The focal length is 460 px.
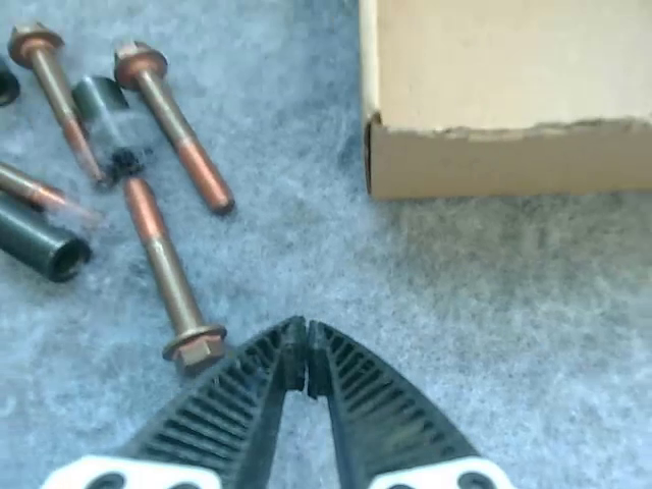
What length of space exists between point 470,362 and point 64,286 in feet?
0.467

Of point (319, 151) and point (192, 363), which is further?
point (319, 151)

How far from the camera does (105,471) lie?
0.071 m

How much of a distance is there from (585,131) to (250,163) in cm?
11.1

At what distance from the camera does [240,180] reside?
0.561ft

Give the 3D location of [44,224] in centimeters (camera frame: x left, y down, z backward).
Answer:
(10.1, -0.7, -15.9)

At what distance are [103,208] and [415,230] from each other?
0.115 m

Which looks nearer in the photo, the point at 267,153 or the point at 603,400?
the point at 603,400

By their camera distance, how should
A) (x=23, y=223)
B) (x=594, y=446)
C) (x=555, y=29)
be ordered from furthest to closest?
1. (x=555, y=29)
2. (x=23, y=223)
3. (x=594, y=446)

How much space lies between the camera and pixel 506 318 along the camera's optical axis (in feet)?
0.492

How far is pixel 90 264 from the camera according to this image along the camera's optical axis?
16.6cm

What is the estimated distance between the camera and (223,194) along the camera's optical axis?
0.165m

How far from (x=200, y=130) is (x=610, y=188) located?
0.491ft

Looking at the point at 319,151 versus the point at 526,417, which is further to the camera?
the point at 319,151

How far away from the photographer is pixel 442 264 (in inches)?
6.16

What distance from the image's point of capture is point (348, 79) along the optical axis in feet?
0.591

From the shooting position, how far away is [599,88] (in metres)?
0.170

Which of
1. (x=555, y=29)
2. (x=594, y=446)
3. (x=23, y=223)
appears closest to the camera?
(x=594, y=446)

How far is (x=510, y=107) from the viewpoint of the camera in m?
0.170

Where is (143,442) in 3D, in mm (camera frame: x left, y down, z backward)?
(34, 35, -82)

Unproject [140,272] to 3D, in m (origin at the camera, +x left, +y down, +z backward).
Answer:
(0.070, 0.010, -0.163)

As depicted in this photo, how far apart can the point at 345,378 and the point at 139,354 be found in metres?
0.087

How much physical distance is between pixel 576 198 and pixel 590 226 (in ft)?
0.036
